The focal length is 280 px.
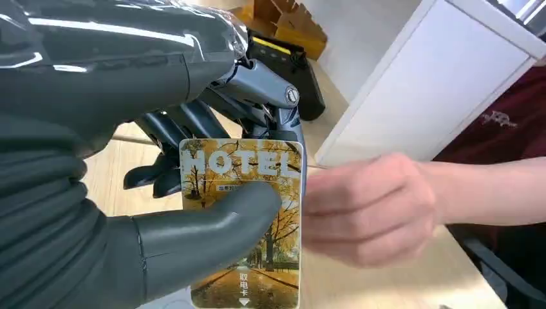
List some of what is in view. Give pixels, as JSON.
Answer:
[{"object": "hotel card", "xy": [284, 222]}]

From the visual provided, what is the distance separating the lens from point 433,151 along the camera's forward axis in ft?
1.410
